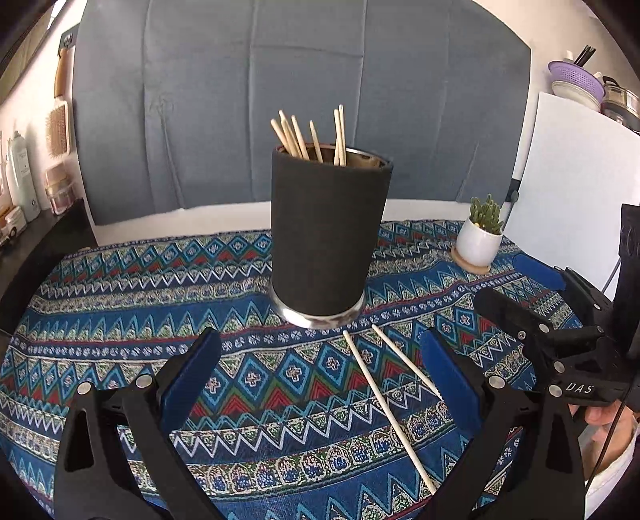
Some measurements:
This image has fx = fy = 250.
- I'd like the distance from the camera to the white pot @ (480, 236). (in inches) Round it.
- Roughly 13 inches.
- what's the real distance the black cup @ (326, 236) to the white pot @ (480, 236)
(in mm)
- Roughly 283 millimetres.
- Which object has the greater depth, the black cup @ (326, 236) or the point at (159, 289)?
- The point at (159, 289).
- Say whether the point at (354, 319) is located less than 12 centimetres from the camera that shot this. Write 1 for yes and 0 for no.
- 0
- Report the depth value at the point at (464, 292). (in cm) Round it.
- Roughly 31 centimetres.
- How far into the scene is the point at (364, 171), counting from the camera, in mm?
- Roughly 168 millimetres.
